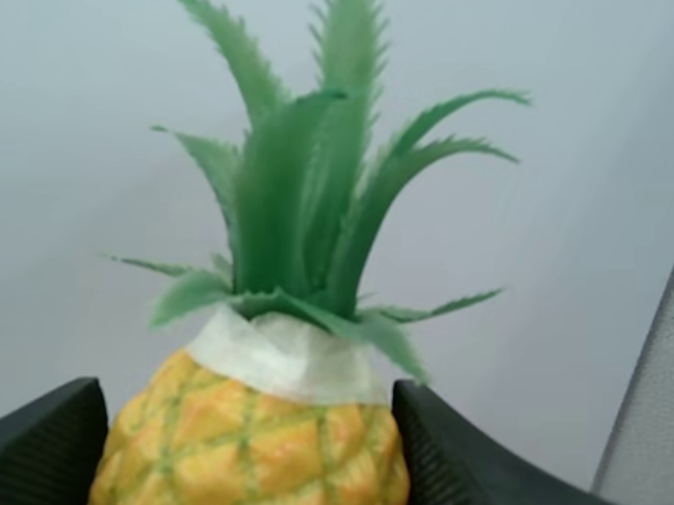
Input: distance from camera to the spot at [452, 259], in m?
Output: 0.370 m
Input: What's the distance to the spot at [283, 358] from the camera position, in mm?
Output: 92 mm
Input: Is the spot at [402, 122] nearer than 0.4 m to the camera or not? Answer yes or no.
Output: yes
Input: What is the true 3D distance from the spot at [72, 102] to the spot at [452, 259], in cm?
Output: 24.1 cm
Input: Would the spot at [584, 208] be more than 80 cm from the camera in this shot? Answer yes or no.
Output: no
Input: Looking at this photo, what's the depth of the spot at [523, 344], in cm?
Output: 42.0 cm
